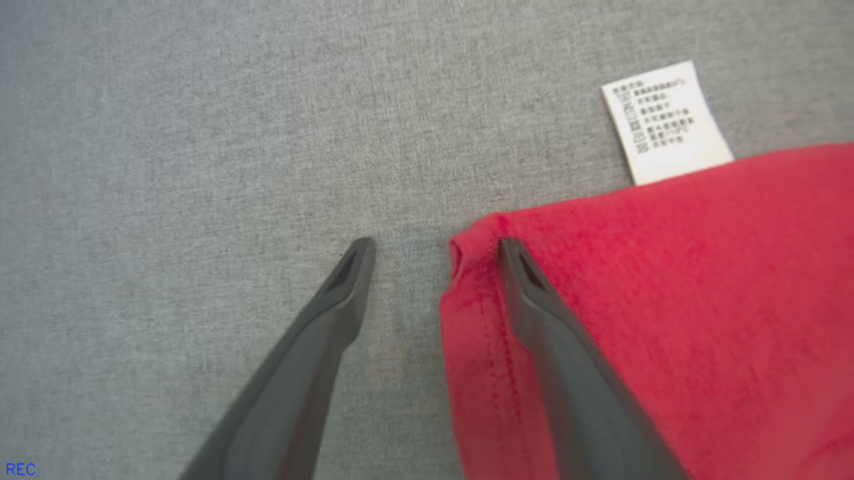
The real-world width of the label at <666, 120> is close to 1.1 in.
